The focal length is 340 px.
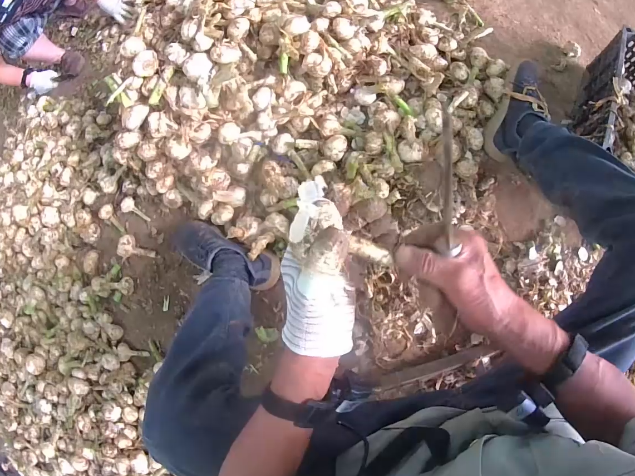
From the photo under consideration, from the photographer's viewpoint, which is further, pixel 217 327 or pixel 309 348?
pixel 217 327

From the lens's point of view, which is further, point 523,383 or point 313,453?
point 313,453

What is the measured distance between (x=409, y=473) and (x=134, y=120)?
0.781 meters

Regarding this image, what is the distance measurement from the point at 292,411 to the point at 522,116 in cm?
67.6

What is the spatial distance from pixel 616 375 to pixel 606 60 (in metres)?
0.769

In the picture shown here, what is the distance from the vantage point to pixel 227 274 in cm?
62.2

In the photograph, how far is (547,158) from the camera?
527mm

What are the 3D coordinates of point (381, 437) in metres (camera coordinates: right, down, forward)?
(0.079, 0.253, 0.376)

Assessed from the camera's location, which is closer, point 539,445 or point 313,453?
point 539,445

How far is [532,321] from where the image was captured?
0.856ft

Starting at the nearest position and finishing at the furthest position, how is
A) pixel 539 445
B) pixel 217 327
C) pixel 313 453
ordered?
1. pixel 539 445
2. pixel 313 453
3. pixel 217 327

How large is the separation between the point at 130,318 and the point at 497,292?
91.2cm

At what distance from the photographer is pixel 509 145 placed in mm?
605

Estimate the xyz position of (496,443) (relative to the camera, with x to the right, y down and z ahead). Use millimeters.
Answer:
(171, 197, 251)

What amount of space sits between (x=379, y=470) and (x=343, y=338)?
21.5 cm

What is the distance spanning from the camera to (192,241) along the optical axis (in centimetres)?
73.6

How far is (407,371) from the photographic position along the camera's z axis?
0.680m

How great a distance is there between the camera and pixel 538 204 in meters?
0.649

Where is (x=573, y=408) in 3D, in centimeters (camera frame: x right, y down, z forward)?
(26.7, 17.6, 25.0)

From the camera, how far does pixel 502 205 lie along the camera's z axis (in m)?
0.667

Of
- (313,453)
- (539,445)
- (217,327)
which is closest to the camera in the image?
(539,445)

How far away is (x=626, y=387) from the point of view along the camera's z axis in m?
0.217

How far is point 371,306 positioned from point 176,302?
19.22 inches
